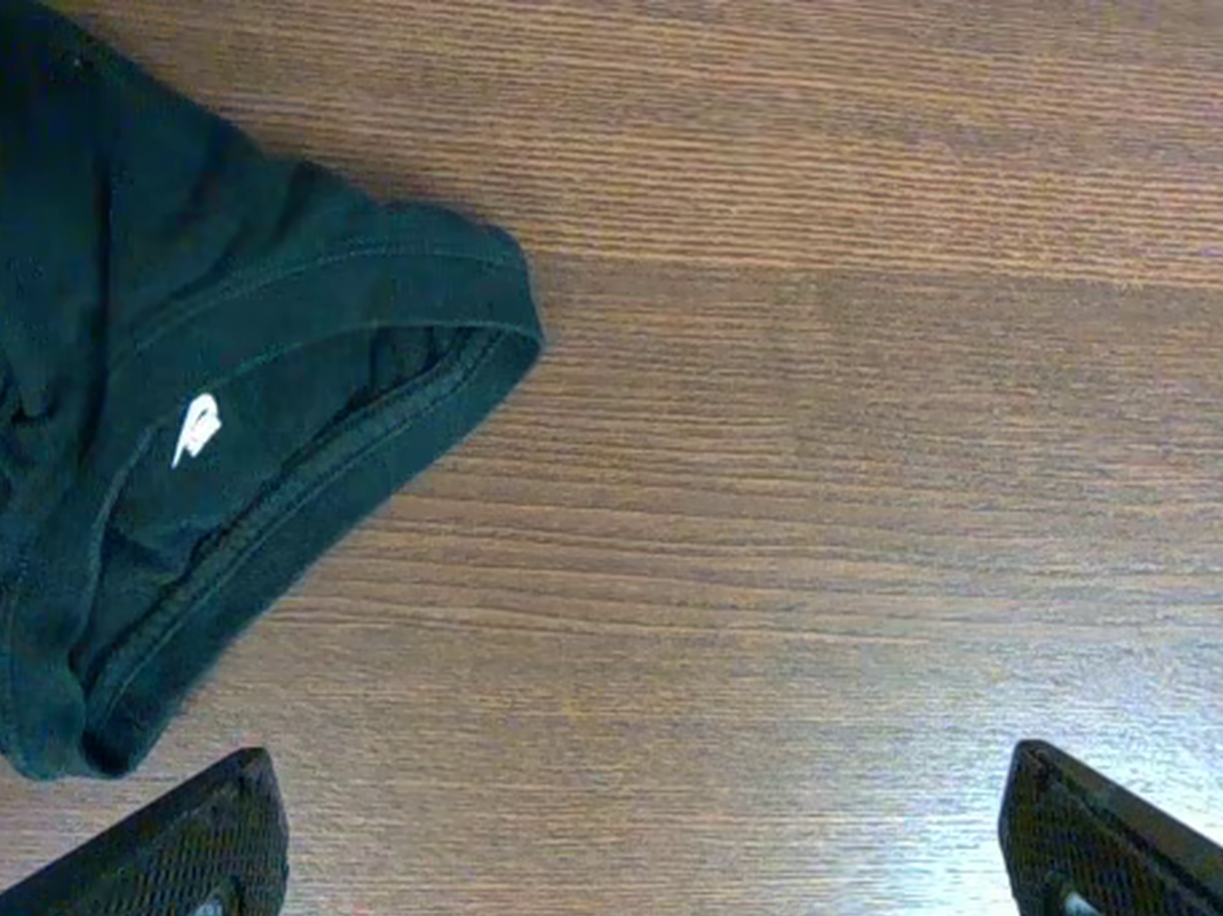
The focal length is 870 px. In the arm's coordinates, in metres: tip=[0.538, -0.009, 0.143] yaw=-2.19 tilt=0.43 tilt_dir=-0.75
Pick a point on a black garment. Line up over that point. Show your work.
Black garment: at (151, 349)
Spot straight below the gripper: (616, 588)
Error right in the image ~ -0.110 m
Error up in the image ~ 0.061 m
Image right, in the arm's axes = (cos(yaw), sin(yaw)) = (cos(-2.19), sin(-2.19)) = (-0.580, -0.814)
Image up, in the arm's axes = (-sin(yaw), cos(yaw)) = (0.814, -0.580)
Move = error right * image right + error up * image up = -0.110 * (-0.580, -0.814) + 0.061 * (0.814, -0.580) = (0.113, 0.054) m
Goal = tip + move = (0.538, -0.009) + (0.113, 0.054) = (0.651, 0.045) m
Distance to move = sqrt(0.113**2 + 0.054**2) = 0.125 m
Lined up before the move (within 0.02 m)? 0.125 >= 0.02, so no
